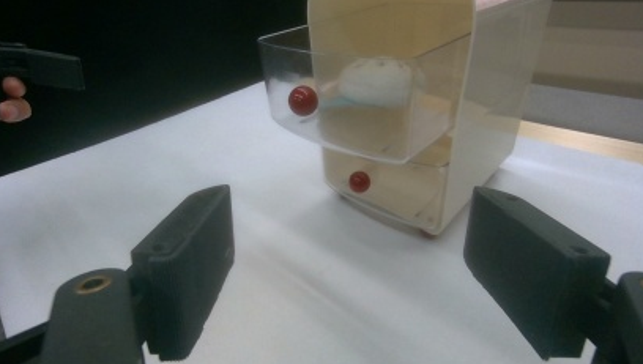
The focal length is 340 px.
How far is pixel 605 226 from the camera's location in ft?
0.96

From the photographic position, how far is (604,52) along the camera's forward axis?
1.23 metres

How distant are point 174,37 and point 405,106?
1.09 metres

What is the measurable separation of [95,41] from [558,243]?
113.6 cm

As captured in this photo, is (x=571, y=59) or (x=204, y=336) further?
(x=571, y=59)

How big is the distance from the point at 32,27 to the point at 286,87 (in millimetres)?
941

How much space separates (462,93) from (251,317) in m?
0.21

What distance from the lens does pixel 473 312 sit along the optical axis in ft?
0.77

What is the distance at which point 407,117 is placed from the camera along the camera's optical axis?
0.591 ft

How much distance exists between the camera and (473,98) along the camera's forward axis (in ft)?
0.75

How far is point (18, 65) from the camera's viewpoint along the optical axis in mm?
260

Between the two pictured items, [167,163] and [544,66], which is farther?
[544,66]

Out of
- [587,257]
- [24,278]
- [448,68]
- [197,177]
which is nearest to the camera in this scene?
[587,257]

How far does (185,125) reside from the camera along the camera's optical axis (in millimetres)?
542

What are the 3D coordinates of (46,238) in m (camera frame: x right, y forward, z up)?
(-0.271, 0.331, -0.056)

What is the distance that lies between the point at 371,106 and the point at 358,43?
146mm

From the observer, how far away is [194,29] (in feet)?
3.58

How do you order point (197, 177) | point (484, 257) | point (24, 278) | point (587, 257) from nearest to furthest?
1. point (587, 257)
2. point (484, 257)
3. point (24, 278)
4. point (197, 177)

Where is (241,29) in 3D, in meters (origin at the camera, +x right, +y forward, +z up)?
(-0.283, 1.211, 0.544)

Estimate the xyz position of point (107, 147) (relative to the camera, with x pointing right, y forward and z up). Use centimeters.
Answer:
(-31.1, 49.2, 5.1)

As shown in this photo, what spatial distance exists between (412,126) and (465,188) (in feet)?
0.42

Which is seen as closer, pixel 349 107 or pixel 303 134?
pixel 349 107

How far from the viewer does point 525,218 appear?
79mm
